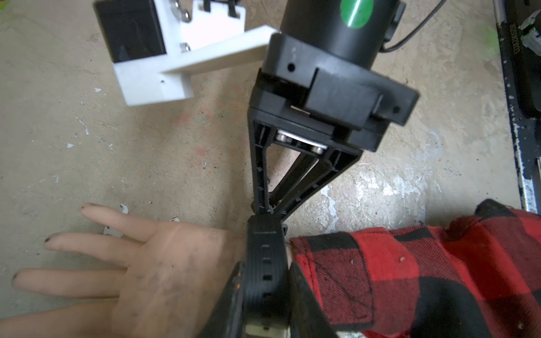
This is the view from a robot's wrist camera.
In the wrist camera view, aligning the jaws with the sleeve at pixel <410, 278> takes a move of 0.09 metres to the right and 0.02 metres down.
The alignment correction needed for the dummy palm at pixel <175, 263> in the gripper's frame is 0.06 metres to the left and 0.03 metres down.
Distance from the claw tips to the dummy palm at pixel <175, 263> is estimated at 0.07 metres.
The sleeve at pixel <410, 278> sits 0.12 metres from the camera.
